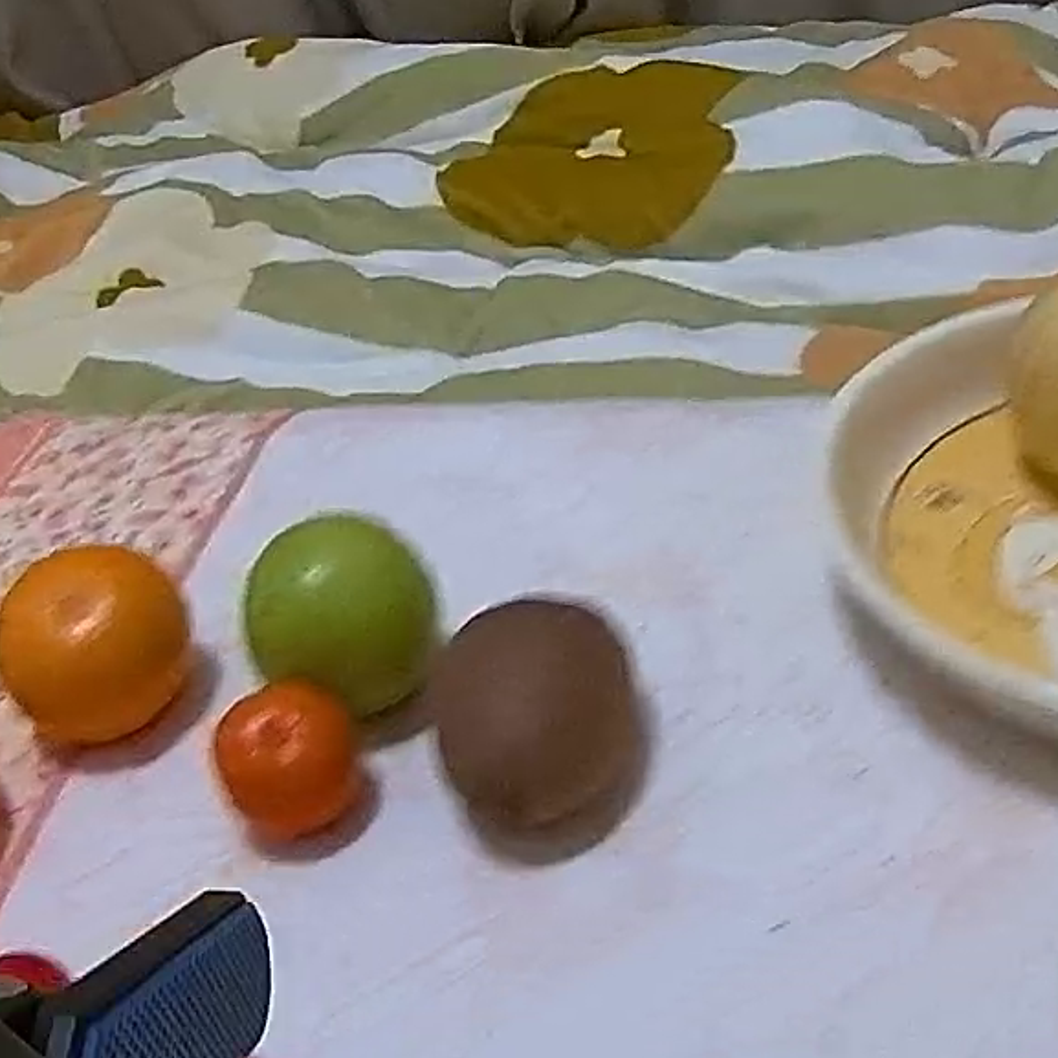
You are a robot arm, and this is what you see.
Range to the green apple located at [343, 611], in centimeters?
34
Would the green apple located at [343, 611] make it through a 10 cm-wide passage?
Yes.
